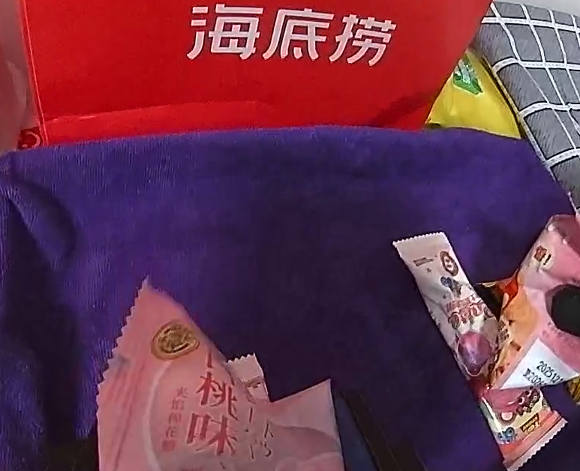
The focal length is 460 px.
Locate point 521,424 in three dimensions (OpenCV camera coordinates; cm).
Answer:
(11.3, 8.5, 18.7)

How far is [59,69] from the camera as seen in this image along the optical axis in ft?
0.529

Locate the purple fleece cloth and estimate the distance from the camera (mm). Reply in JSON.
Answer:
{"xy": [244, 216], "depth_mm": 227}

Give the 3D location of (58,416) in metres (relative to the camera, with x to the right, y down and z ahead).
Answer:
(-0.082, 0.064, 0.140)

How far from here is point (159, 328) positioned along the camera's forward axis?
10.0 centimetres

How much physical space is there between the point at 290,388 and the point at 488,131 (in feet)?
0.726

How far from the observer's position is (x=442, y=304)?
0.214 metres

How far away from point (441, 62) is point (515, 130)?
105mm

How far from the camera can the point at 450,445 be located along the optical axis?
0.184 metres

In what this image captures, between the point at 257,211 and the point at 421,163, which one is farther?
the point at 421,163

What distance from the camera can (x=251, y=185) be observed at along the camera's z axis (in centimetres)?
23.2

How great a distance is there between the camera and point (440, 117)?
0.951ft

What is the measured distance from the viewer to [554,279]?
162mm

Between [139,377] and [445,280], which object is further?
[445,280]

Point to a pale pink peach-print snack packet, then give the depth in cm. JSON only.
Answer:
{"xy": [221, 426], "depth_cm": 8.8}

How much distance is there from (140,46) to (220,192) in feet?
0.273

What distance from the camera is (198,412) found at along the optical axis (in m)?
0.088

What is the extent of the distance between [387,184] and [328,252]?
0.212 feet
